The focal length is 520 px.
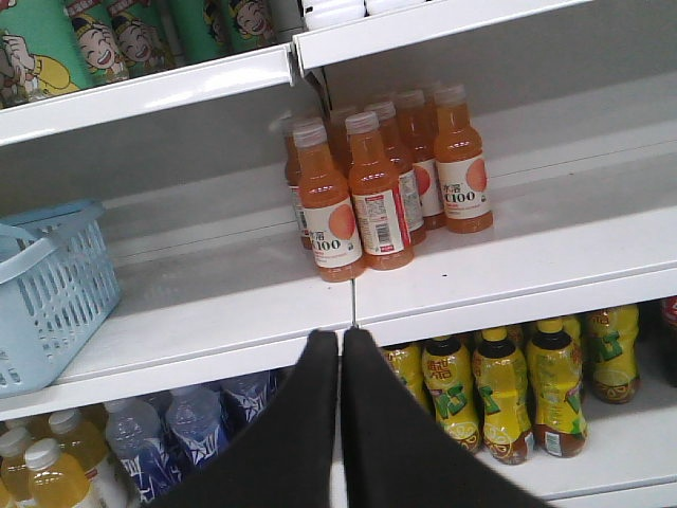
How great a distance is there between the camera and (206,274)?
80.0 cm

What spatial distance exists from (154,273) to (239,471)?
83.7 cm

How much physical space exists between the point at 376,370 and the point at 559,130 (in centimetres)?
83.0

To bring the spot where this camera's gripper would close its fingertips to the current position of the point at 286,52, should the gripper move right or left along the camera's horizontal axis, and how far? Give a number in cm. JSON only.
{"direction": "left", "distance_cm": 4.5}

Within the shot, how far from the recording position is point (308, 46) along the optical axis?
1.507 feet

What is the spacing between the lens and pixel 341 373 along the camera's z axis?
99 mm

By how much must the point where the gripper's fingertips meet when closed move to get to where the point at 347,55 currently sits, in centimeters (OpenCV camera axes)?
(0.9, -19.1, 34.0)

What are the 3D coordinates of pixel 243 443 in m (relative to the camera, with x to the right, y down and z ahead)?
(-0.013, 0.028, 0.073)

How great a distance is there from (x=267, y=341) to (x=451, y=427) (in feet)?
1.02

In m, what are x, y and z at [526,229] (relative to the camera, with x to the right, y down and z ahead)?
(0.249, -0.013, 0.694)

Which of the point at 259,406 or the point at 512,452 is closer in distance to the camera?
the point at 512,452

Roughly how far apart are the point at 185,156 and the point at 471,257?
19.25 inches

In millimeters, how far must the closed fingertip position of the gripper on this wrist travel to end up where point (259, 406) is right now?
720

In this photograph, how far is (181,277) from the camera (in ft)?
2.65

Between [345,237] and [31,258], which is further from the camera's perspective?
[345,237]

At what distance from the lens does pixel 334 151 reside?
66.1 cm

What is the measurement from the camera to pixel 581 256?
1.949 feet

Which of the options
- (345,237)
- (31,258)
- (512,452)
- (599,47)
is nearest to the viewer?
(31,258)

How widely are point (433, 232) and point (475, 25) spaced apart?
0.35m

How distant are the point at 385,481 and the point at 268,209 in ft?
2.74

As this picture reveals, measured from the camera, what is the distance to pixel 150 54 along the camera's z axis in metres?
0.68

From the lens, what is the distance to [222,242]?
2.952 ft

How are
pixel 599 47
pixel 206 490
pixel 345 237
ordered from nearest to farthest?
1. pixel 206 490
2. pixel 345 237
3. pixel 599 47

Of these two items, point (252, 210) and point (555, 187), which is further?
point (252, 210)

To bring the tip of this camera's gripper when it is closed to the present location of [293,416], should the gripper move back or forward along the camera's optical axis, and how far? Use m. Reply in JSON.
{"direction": "back", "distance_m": 0.040}

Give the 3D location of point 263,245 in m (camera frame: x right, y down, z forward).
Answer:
(-0.121, 0.010, 0.858)

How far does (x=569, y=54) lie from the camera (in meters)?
0.79
